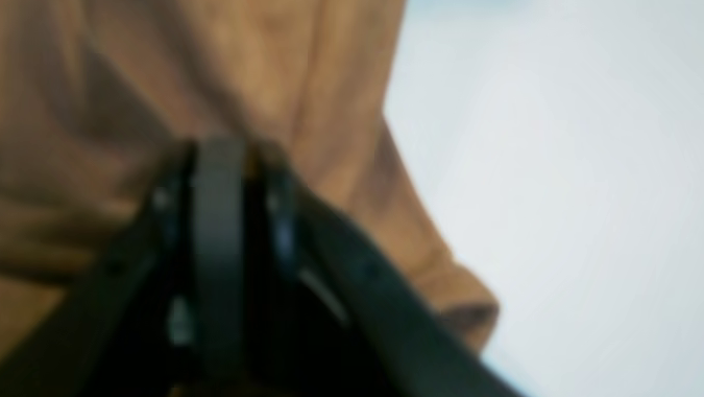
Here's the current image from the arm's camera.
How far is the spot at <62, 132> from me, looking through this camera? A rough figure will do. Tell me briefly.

Somewhere near 4 inches.

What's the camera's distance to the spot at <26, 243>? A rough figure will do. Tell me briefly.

The spot at <26, 243> sits about 4 inches away.

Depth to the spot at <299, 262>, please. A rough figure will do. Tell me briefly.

It's 3 inches away.

